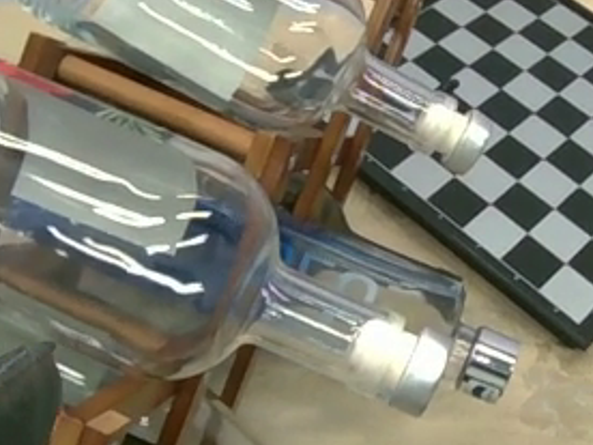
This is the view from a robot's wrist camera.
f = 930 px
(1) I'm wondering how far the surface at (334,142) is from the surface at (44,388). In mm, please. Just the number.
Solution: 369
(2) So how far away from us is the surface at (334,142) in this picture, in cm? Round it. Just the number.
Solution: 50
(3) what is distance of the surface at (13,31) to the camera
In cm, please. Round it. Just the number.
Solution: 77
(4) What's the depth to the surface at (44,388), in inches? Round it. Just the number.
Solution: 6
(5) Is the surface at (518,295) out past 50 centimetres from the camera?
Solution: Yes.
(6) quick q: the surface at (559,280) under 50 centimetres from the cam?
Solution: No.
